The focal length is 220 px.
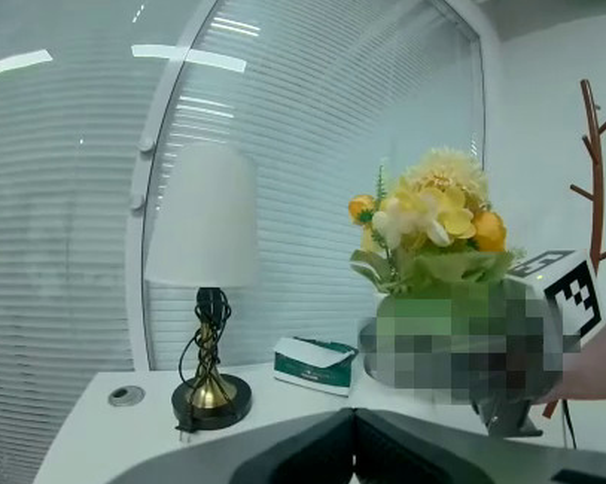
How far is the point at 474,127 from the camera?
2.518 feet

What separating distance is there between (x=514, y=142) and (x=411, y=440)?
1.180 metres

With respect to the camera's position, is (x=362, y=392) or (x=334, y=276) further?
(x=334, y=276)

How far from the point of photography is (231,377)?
35.2 cm

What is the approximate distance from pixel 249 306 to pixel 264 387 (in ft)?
0.577

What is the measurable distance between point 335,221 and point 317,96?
0.319 meters

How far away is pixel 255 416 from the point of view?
281 mm

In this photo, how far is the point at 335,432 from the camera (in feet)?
0.230

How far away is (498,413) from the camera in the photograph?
4.17 inches

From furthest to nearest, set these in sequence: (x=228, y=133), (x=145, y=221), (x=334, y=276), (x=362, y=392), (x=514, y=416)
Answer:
(x=334, y=276) → (x=228, y=133) → (x=145, y=221) → (x=362, y=392) → (x=514, y=416)

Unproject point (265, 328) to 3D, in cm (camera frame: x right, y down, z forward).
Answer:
(-8.9, 19.1, 48.5)

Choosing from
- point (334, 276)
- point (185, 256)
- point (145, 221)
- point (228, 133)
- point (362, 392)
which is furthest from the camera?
point (334, 276)

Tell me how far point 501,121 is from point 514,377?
1.182 m

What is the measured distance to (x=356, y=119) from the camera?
1.893 feet

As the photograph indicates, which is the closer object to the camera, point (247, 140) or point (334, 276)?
point (247, 140)

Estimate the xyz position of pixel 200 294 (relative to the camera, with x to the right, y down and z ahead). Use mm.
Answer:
(-147, 68, 308)

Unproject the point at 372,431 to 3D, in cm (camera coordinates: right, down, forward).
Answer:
(2.6, 7.6, 6.7)

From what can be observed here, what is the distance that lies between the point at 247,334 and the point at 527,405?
49.3 cm

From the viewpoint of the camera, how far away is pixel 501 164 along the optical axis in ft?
2.434

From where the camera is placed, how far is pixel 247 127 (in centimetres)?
48.9

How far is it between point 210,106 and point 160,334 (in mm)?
473

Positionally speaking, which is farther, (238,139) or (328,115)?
(328,115)

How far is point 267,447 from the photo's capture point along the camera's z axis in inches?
2.26
